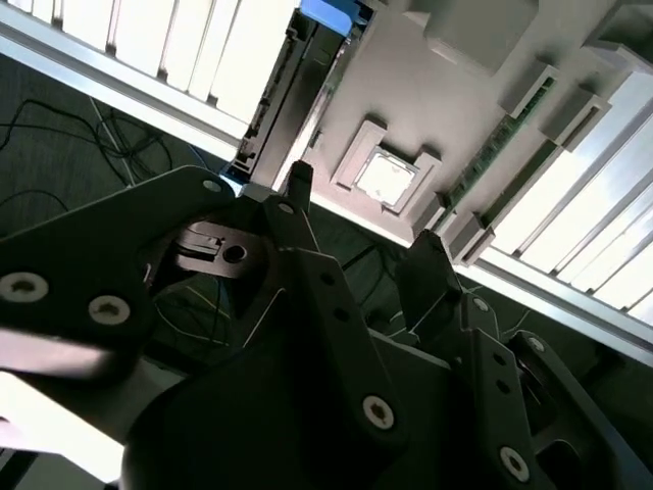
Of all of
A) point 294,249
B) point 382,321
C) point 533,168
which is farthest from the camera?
point 382,321

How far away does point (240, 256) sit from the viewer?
0.349ft

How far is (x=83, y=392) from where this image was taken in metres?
0.061

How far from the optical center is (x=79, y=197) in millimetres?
1287

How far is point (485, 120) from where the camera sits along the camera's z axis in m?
0.283

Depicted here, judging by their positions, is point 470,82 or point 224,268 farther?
point 470,82

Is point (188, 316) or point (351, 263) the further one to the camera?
point (188, 316)

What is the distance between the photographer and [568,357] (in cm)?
146.3

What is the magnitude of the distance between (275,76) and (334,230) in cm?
113.1

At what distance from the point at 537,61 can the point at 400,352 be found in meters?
0.249

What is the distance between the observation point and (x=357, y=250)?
1305 millimetres

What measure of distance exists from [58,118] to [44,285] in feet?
4.486

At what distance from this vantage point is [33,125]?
117.5 centimetres

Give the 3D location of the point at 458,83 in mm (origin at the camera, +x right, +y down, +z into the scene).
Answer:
(91, -108, 271)

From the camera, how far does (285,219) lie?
0.109 meters

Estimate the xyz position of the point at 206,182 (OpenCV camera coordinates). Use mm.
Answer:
(-31, -16, 105)

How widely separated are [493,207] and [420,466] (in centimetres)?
27.9

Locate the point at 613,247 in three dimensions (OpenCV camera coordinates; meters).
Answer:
(0.240, 0.003, 0.332)

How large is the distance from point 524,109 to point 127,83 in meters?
0.283

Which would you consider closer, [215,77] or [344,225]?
[215,77]

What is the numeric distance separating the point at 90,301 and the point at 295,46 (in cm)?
10.9

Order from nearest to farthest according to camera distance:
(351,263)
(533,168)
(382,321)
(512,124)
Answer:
1. (512,124)
2. (533,168)
3. (351,263)
4. (382,321)

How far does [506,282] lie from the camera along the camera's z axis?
357 millimetres
